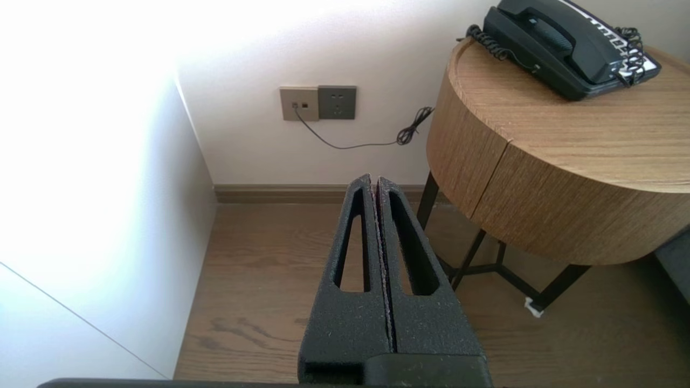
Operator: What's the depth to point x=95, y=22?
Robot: 51.5 centimetres
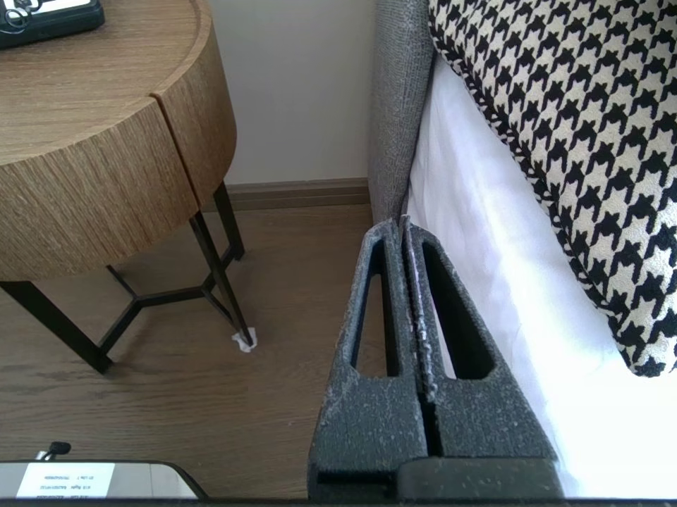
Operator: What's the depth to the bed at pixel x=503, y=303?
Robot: 31.0 centimetres
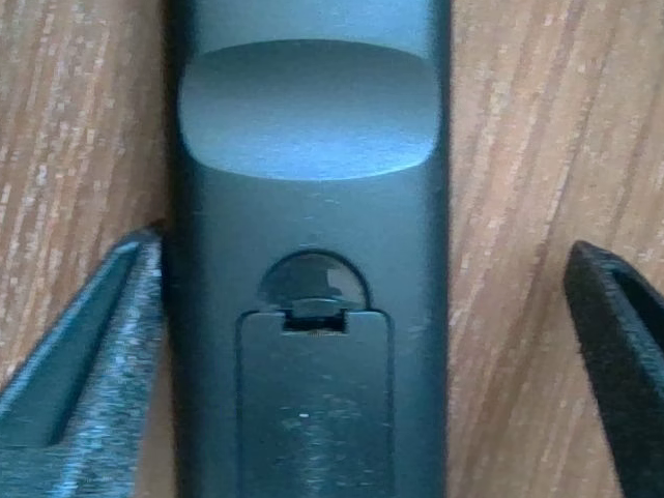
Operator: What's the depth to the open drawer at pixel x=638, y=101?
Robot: 15.5 centimetres
